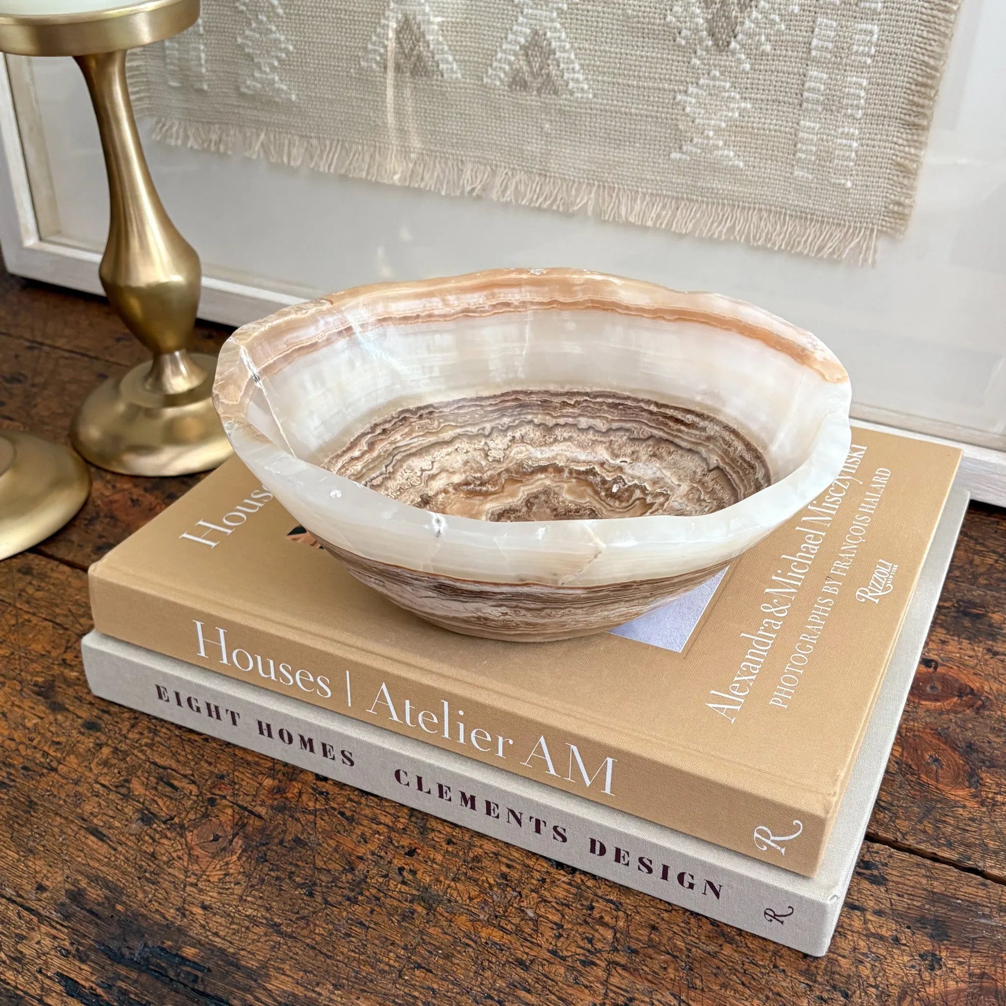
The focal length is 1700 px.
[request] How much length does the hand carved onyx bowl located at (x=531, y=441) have? Answer in inches. Leave out the unit.
[reply] 10.0
[request] How much is the distance from the hand carved onyx bowl located at (x=531, y=441) to the gray hardcover book located at (x=546, y=804)? Answer in inches. Leave out the unit.
[reply] 6.6
[request] What is the length of the gray hardcover book located at (x=546, y=804) at its widest or tallest, whichever is longer? Answer in inches. Leave out the unit.
[reply] 11.8
[request] Say the depth of the tan hardcover book located at (x=592, y=700). Answer in inches. Leave out the unit.
[reply] 24.8
[request] What size is the tan hardcover book located at (x=592, y=700) along its longest edge? Answer in inches. Leave out the unit.
[reply] 11.9
